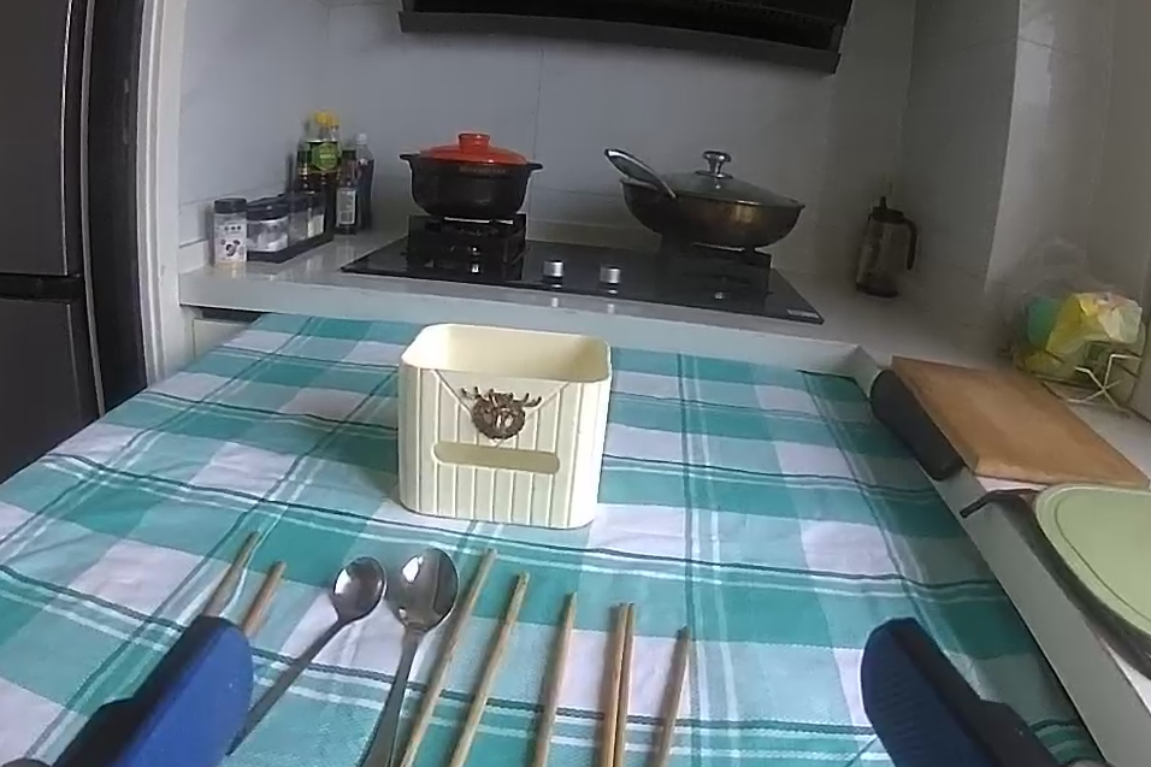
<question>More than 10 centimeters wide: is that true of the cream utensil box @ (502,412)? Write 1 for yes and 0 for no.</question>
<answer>1</answer>
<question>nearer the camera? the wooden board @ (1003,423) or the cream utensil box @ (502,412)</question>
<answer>the cream utensil box</answer>
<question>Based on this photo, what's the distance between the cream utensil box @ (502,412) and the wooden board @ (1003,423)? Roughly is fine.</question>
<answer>about 51 centimeters</answer>
